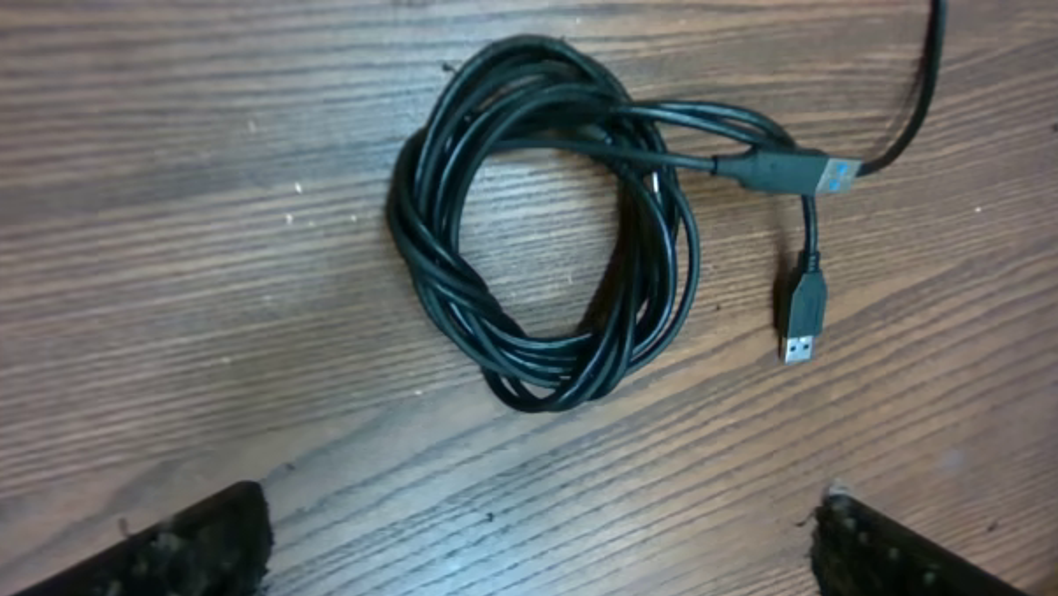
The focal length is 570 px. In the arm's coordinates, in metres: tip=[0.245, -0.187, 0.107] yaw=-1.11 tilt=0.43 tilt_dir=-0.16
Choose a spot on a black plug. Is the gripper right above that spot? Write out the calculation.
Black plug: at (804, 308)
Going straight down, the gripper lands at: (464, 374)
Error right in the image ≈ 0.137 m
Error up in the image ≈ 0.024 m
Image right, in the arm's axes = (cos(yaw), sin(yaw)) = (cos(-1.11), sin(-1.11)) = (0.445, -0.896)
Image up, in the arm's axes = (-sin(yaw), cos(yaw)) = (0.896, 0.445)
Move = error right · image right + error up · image up = 0.137 · (0.445, -0.896) + 0.024 · (0.896, 0.445) = (0.082, -0.112) m
New position = tip + move = (0.245, -0.187) + (0.082, -0.112) = (0.327, -0.299) m
Distance to move = √(0.082² + (-0.112)²) = 0.139 m
Lined up (within 0.02 m)? 0.139 ≥ 0.02, so no
